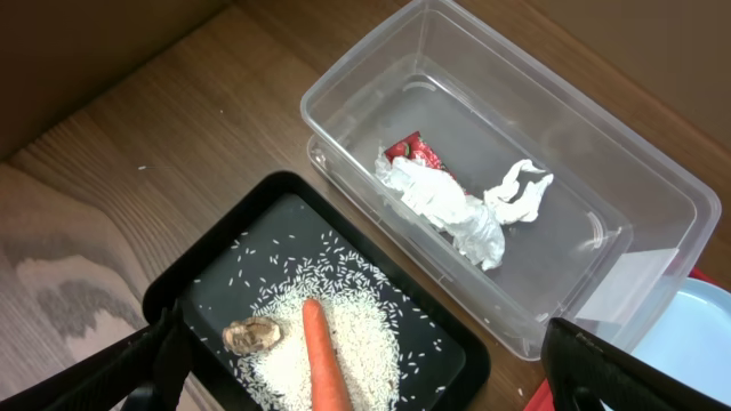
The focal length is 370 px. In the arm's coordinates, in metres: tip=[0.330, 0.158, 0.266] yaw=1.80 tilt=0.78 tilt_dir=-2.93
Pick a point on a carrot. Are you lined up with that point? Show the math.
Carrot: pixel (328, 380)
Spot straight below the gripper: (358, 331)
Offset right in the picture ≈ -0.025 m
Offset up in the picture ≈ -0.041 m
Picture right, in the arm's axes = (cos(yaw), sin(yaw)) = (cos(1.80), sin(1.80)) = (-0.227, 0.974)
Picture up, in the arm's axes = (-sin(yaw), cos(yaw)) = (-0.974, -0.227)
Move = offset right × picture right + offset up × picture up = -0.025 × (-0.227, 0.974) + (-0.041) × (-0.974, -0.227) = (0.046, -0.015) m
New position = tip + move = (0.330, 0.158) + (0.046, -0.015) = (0.376, 0.143) m
Distance to move = √(0.046² + (-0.015)²) = 0.048 m
Lined up (within 0.02 m)? 0.048 ≥ 0.02, so no
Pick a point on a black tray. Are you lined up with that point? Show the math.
Black tray: pixel (282, 210)
Spot straight below the gripper: (358, 331)
Offset right in the picture ≈ -0.081 m
Offset up in the picture ≈ 0.120 m
Picture right, in the arm's axes = (cos(yaw), sin(yaw)) = (cos(1.80), sin(1.80)) = (-0.227, 0.974)
Picture up, in the arm's axes = (-sin(yaw), cos(yaw)) = (-0.974, -0.227)
Move = offset right × picture right + offset up × picture up = -0.081 × (-0.227, 0.974) + 0.120 × (-0.974, -0.227) = (-0.098, -0.106) m
New position = tip + move = (0.330, 0.158) + (-0.098, -0.106) = (0.232, 0.052) m
Distance to move = √((-0.098)² + (-0.106)²) = 0.144 m
Lined up (within 0.02 m)? 0.144 ≥ 0.02, so no
